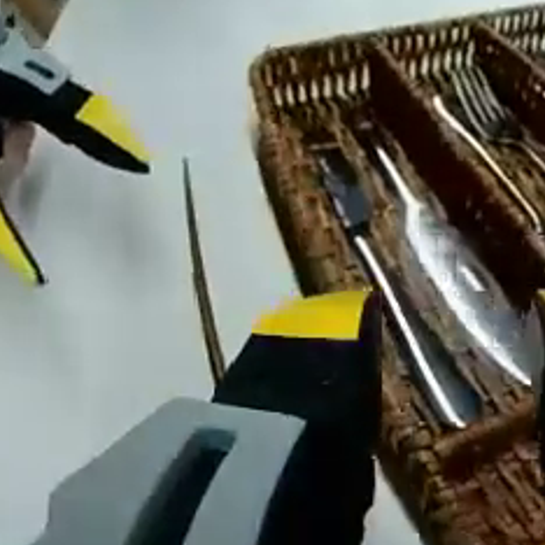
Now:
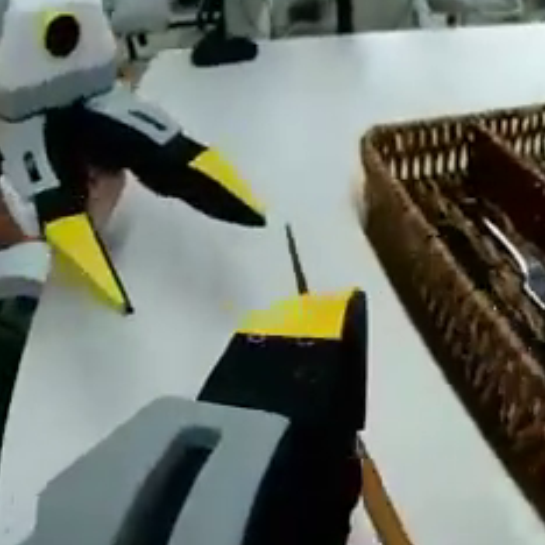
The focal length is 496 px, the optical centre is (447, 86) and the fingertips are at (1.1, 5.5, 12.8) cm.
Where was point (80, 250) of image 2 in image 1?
out of view
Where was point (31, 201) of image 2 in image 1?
out of view
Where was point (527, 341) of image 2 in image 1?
[397, 290]
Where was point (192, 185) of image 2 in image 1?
[83, 133]
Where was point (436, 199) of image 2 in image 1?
[333, 122]
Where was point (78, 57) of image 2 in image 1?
out of view
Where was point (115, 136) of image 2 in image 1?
[13, 89]
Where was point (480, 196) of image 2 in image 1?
[377, 121]
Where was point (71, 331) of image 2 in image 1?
[1, 301]
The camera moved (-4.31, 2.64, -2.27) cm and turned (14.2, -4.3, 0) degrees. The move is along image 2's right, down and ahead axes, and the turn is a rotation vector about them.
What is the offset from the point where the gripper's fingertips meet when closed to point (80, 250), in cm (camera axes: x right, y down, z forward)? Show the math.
Same point in image 1: out of view, so can't triangulate
Depth by eye ≈ 14.6 cm
Right of the camera ≈ -14.4 cm
Down from the camera ≈ 6.4 cm
Offset = (right, down, depth) - fingertips = (-14.4, 6.4, 14.6) - (1.1, 5.5, 12.8) = (-15.5, 0.9, 1.8) cm
If I closed now, would that point be between the fingertips? no
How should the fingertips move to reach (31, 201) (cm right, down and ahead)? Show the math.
Same point in image 1: out of view, so can't triangulate
Depth by eye ≈ 15.8 cm
Right of the camera ≈ -18.6 cm
Down from the camera ≈ 5.2 cm
Offset = (right, down, depth) - fingertips = (-18.6, 5.2, 15.8) - (1.1, 5.5, 12.8) = (-19.7, -0.3, 3.0) cm
If I closed now, would that point be between the fingertips? no
